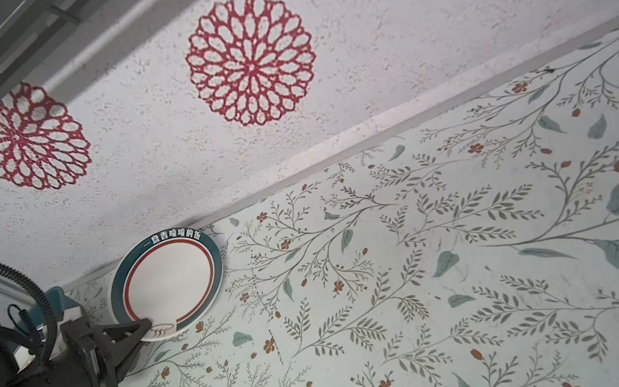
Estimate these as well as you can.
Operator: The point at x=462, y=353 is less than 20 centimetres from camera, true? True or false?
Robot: False.
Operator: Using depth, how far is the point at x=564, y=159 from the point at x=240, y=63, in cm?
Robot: ~38.0 centimetres
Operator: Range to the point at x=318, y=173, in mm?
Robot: Close to 540 millimetres.
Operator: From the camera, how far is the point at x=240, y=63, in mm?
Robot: Estimated at 464 millimetres.
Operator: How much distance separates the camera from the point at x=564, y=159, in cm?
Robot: 38.3 centimetres or so.
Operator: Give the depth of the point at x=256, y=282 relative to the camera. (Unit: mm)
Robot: Somewhere near 466 millimetres.
